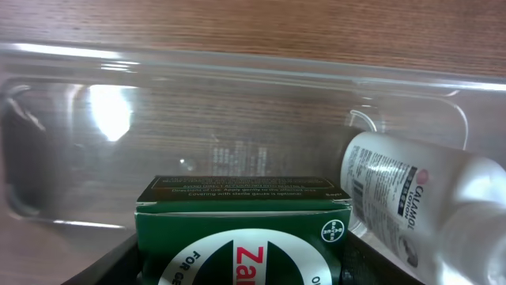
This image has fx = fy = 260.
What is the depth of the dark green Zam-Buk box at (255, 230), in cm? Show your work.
Actual span ≈ 6.0 cm
Edge pixels: (137, 230), (345, 230)
Span in pixels = 345 - 137 = 208 px
Depth = focal length * actual span / span in pixels = 260 * 6.0 / 208 = 7.5 cm
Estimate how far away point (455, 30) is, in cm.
18.0
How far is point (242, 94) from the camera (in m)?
0.19
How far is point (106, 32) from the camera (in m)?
0.18
